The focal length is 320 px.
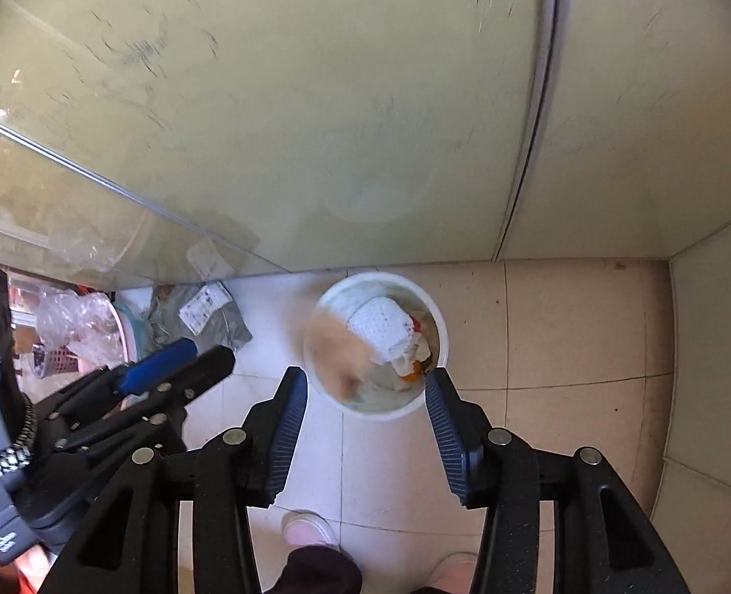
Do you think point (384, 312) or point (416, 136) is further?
point (384, 312)

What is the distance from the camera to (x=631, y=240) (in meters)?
0.326

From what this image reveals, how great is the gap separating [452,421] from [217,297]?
570mm

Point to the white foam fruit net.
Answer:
(380, 324)

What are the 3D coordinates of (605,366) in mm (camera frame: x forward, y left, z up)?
(433, -430, -125)

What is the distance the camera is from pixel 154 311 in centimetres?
59.7

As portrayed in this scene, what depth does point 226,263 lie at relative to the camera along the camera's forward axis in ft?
1.539

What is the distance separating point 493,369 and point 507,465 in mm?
472

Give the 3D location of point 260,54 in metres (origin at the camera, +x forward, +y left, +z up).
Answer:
(0.116, 0.053, 0.122)

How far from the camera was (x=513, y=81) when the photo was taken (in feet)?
0.426

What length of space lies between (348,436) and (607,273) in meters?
0.573

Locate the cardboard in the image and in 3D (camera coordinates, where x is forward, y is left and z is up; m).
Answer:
(339, 354), at (0.444, 0.038, -0.083)

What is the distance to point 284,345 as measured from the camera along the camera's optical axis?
1.898ft

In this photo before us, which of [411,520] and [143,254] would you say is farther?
[411,520]

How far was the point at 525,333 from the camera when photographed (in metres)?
0.484

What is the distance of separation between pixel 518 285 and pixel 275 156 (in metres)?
0.447

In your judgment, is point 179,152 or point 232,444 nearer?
point 232,444

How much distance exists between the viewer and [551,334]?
470mm

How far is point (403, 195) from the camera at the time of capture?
0.280 meters
